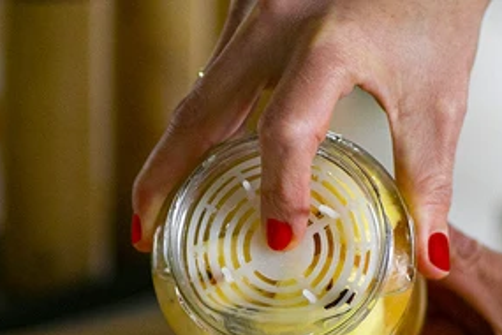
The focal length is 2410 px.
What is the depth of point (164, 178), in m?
0.890
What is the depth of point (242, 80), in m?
0.892
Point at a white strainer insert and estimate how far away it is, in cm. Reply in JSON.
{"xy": [279, 277], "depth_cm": 83.8}
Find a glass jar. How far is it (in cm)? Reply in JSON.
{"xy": [298, 286], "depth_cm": 83.8}
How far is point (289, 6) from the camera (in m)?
0.886
